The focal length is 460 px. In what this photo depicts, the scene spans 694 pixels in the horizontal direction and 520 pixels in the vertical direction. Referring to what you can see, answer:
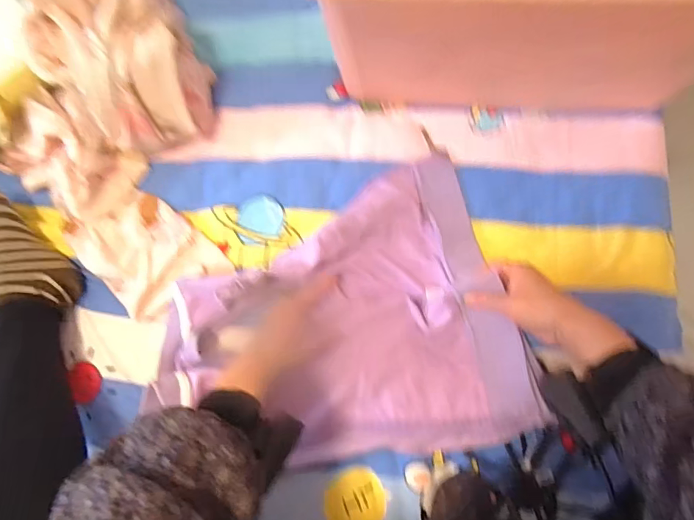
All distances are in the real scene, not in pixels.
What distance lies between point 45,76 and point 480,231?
0.563 m

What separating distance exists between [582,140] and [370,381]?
418 mm

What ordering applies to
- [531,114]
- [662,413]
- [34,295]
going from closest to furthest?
[662,413] < [34,295] < [531,114]

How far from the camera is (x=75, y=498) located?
31.8 centimetres

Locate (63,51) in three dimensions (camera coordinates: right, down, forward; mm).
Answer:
(-347, -256, 561)

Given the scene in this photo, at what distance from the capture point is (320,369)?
20.48 inches

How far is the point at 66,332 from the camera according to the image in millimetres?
574

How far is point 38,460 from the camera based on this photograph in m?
0.473

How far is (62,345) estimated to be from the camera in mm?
565

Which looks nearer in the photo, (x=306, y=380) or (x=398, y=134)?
(x=306, y=380)

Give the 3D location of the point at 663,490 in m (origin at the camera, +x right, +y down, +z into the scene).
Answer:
(0.214, 0.156, 0.311)

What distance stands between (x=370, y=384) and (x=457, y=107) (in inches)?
15.11

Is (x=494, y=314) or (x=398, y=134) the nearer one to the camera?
(x=494, y=314)

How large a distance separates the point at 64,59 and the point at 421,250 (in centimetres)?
49.8

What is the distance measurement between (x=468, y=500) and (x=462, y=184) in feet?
1.203

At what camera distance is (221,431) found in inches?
13.52

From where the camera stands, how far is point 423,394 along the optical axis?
0.519 metres

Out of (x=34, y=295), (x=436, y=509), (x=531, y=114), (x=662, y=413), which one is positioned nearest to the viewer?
(x=662, y=413)

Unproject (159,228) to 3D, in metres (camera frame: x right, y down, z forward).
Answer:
(-0.245, -0.041, 0.597)

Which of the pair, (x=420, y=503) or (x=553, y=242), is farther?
(x=553, y=242)

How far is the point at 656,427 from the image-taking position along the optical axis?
32.3 centimetres

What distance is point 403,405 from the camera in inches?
20.28

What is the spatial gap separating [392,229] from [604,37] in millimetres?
350
